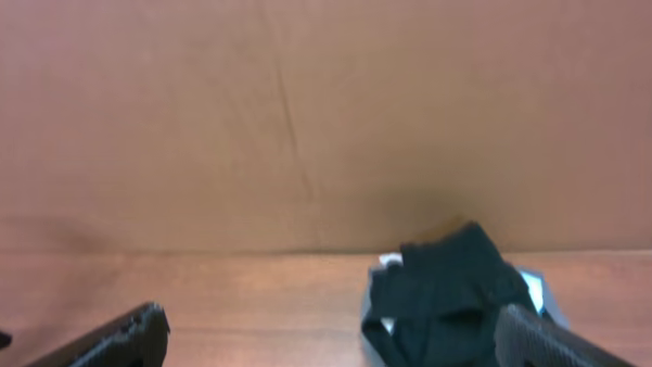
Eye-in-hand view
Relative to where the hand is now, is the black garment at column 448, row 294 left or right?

right

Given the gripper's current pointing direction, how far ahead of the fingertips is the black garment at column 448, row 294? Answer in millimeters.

280 millimeters

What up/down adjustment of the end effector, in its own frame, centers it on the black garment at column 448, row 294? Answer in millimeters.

228 millimeters down

